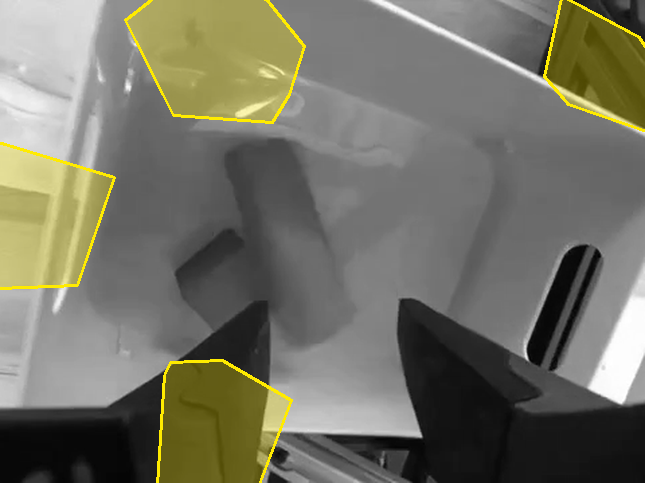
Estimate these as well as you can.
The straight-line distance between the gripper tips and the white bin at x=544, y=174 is 5.7 inches.
